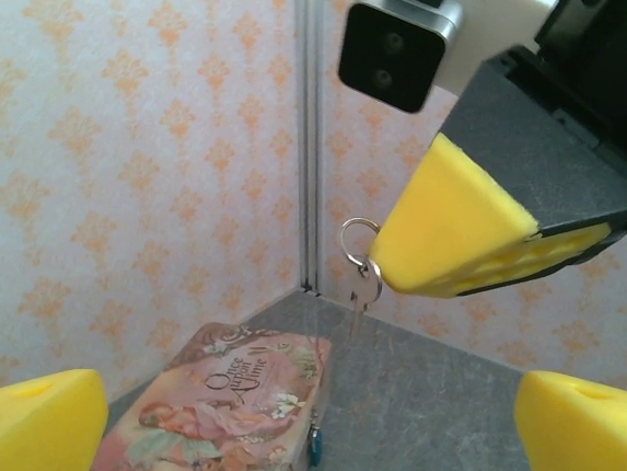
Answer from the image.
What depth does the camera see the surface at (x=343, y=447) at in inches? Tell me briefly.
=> About 19.6 inches.
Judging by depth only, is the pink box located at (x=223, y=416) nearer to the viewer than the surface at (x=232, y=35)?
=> yes
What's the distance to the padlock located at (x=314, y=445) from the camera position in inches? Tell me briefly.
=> Roughly 17.8 inches.
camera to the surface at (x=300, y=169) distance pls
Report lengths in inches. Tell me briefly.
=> Somewhere near 32.7 inches.
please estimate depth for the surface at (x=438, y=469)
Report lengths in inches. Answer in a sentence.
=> I'd say 18.6 inches.
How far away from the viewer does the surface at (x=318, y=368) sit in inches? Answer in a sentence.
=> I'd estimate 19.6 inches.
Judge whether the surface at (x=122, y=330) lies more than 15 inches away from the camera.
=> yes
